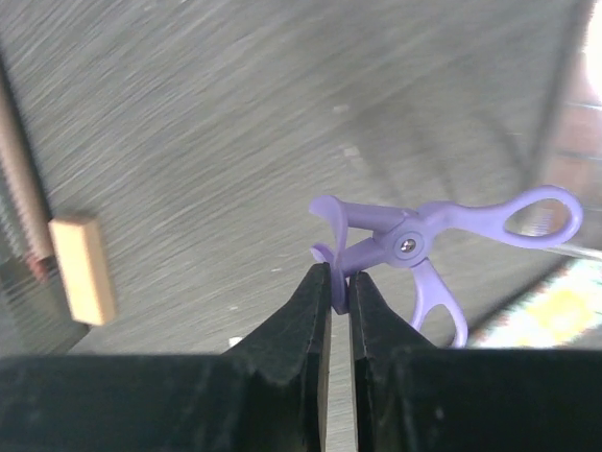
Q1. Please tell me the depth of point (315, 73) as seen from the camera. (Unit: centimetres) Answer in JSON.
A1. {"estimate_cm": 21.5}

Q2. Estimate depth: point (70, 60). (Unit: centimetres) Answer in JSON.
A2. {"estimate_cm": 26.0}

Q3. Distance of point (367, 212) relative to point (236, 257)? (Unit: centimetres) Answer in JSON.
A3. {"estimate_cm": 14.2}

